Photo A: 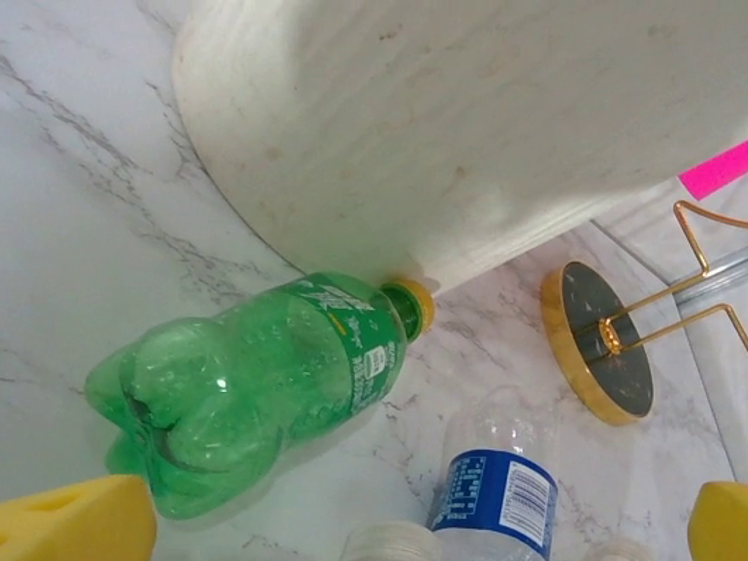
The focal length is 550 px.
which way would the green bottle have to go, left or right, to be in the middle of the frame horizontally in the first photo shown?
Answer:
Right
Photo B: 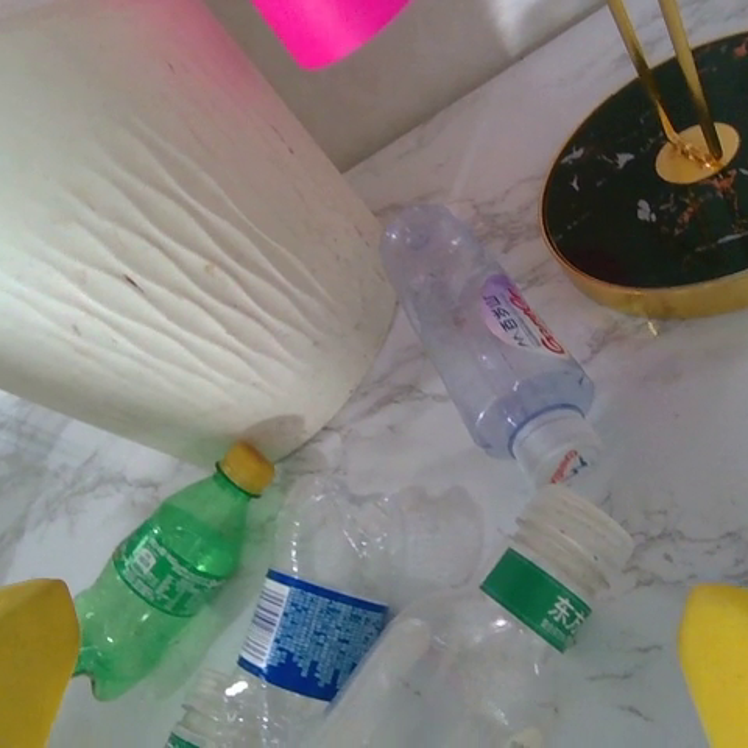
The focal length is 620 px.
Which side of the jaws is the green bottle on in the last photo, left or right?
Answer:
Left
